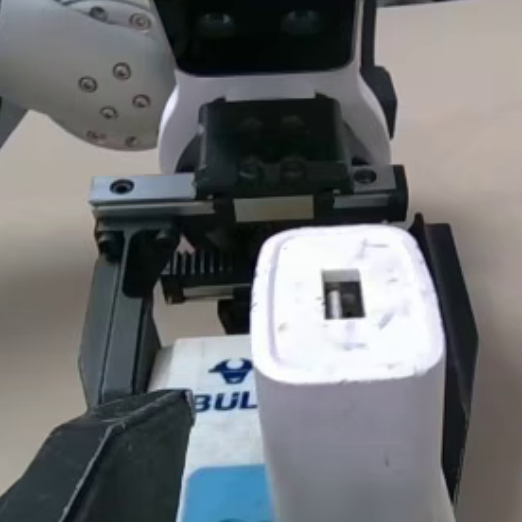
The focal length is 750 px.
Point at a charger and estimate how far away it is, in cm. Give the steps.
Pixel: (347, 426)
Opposite edges: (261, 434), (441, 425)
Size in pixels = √((441 − 261)² + (434 − 425)²) = 180 px
Real size ≈ 2.3 cm
Distance from the camera = focal length × real size / size in pixels = 750 × 2.3 / 180 = 9.6 cm
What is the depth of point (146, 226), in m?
0.174
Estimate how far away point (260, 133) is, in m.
0.180
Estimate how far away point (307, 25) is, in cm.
16.0
